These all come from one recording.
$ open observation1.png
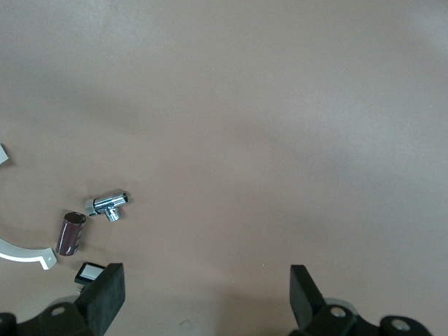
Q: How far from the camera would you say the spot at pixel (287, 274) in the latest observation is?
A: 482 millimeters.
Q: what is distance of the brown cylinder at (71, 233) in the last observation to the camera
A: 410 millimeters.
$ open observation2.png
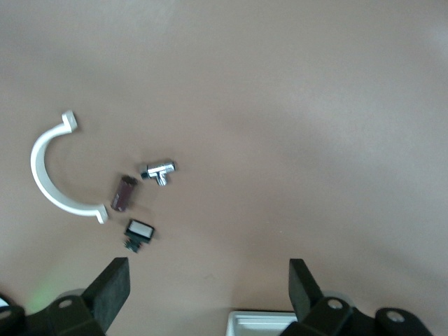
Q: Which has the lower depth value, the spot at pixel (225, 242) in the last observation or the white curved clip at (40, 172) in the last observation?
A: The white curved clip at (40, 172) in the last observation.
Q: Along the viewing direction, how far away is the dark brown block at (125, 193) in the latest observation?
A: 470 millimeters.
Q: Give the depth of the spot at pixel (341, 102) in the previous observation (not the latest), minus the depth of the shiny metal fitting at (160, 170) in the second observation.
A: -70 millimeters.
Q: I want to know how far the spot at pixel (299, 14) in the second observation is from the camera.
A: 403 millimeters.
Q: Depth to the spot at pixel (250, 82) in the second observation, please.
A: 436 millimeters.
